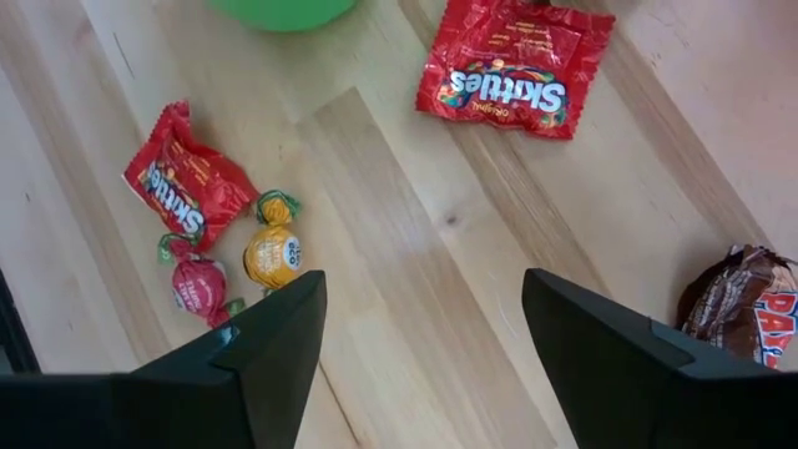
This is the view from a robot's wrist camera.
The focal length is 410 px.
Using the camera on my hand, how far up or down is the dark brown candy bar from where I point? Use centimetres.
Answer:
Offset is 3.7 centimeters down.
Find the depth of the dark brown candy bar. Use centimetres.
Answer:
17.0 centimeters, roughly.
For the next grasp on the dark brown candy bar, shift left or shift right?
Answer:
Confirmed: right.
